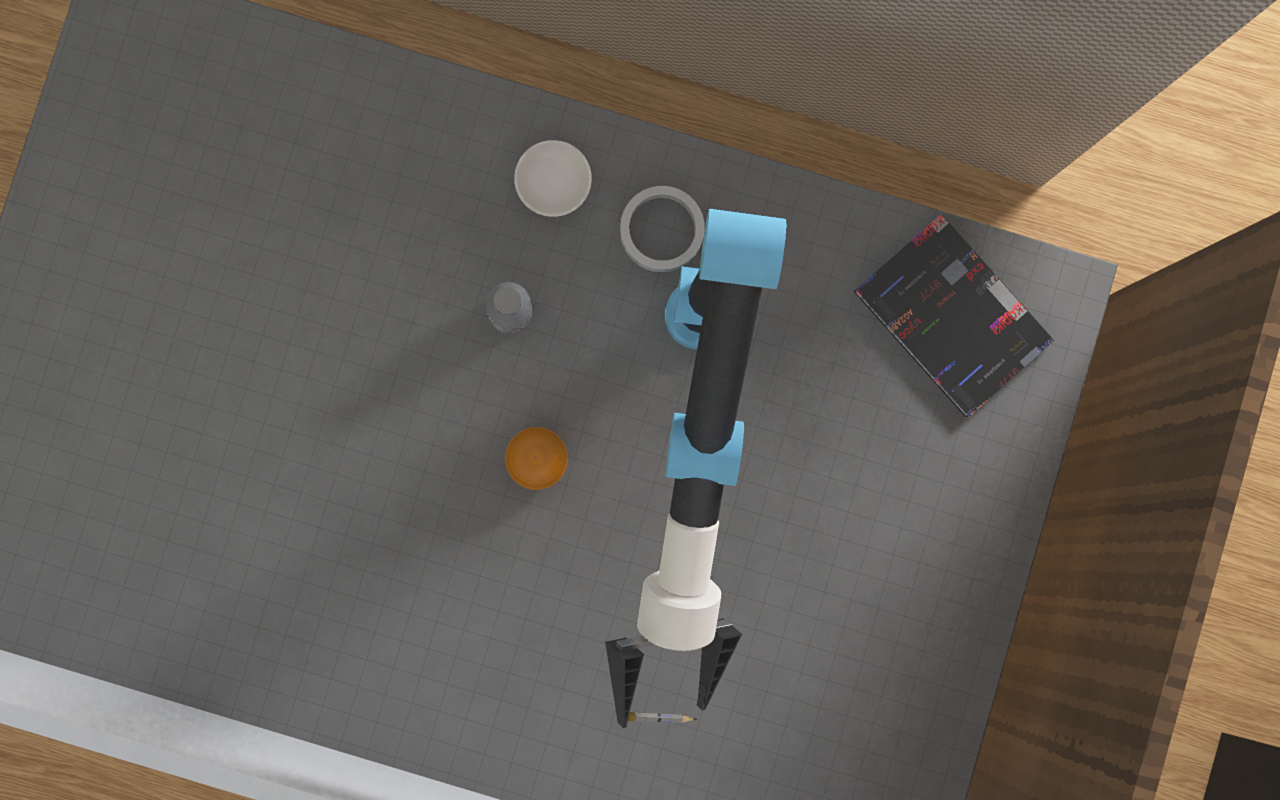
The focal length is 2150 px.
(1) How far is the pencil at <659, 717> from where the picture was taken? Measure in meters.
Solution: 2.09 metres
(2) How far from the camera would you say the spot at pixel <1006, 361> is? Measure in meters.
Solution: 2.45 metres
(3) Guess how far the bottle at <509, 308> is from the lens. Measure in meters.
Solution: 2.34 metres
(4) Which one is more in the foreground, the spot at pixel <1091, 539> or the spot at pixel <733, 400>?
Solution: the spot at pixel <733, 400>
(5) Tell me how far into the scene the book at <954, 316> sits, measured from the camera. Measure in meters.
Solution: 2.45 metres
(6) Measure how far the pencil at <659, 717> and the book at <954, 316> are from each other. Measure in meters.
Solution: 0.64 metres
